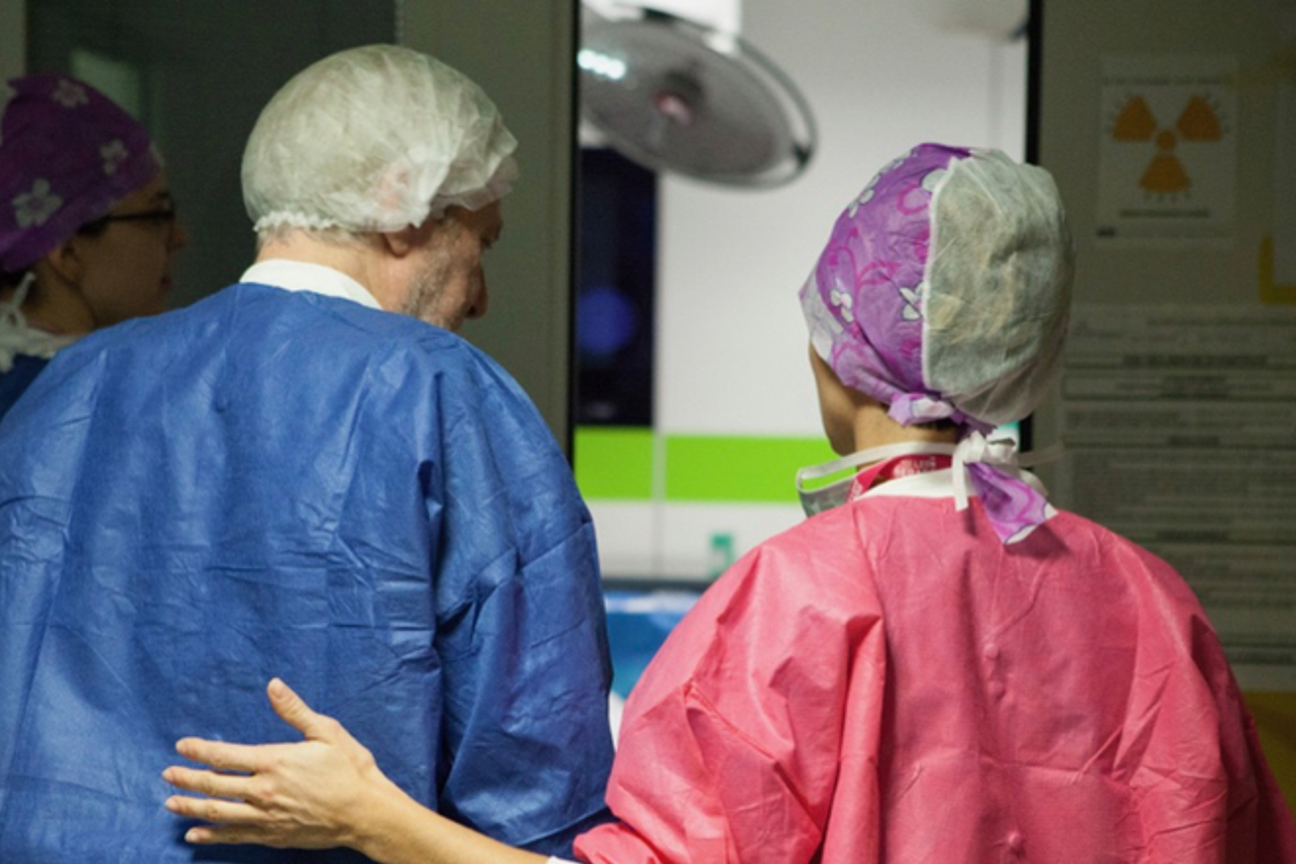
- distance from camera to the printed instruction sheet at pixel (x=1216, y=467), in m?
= 2.296
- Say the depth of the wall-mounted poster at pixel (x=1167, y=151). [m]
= 2.274
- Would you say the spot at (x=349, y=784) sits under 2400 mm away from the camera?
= yes
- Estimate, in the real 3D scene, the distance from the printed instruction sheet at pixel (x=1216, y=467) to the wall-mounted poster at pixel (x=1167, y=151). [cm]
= 27.8
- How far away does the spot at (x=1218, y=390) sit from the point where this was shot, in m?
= 2.290
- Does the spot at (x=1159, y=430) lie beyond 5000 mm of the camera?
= no
